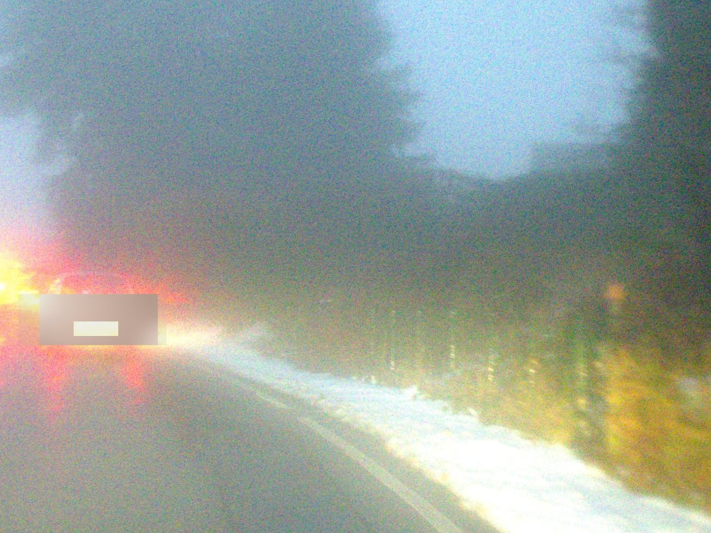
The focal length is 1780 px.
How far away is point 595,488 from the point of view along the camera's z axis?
1168 centimetres

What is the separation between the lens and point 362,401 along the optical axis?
18840 mm

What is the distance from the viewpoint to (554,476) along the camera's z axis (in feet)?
39.8

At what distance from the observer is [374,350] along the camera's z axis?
22790 mm

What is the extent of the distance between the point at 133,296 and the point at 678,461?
18298 millimetres

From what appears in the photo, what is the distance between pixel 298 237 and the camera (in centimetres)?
3198

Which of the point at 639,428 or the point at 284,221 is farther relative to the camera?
the point at 284,221

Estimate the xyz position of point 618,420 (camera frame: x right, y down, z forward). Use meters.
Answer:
(1.79, 1.05, 12.16)

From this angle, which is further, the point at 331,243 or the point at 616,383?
the point at 331,243

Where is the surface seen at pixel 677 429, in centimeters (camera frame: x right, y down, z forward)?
(200, 101, 1111)

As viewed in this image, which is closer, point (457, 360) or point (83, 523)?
point (83, 523)

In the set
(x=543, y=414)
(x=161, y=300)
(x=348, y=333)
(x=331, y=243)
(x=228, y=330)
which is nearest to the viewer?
(x=543, y=414)

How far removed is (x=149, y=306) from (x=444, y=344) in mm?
7527

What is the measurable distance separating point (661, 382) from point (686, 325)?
39 centimetres

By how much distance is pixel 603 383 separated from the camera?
12.1 m

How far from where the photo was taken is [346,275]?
109 feet

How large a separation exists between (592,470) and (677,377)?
146 cm

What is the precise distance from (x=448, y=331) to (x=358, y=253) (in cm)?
1476

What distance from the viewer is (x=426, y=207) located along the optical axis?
32654mm

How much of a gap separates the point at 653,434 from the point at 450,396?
711 cm

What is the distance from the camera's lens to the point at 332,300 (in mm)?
32249

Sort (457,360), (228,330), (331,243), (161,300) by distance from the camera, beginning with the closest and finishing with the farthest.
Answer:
(457,360) < (161,300) < (331,243) < (228,330)

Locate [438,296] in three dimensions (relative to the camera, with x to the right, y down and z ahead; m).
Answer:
(1.06, 0.38, 22.58)
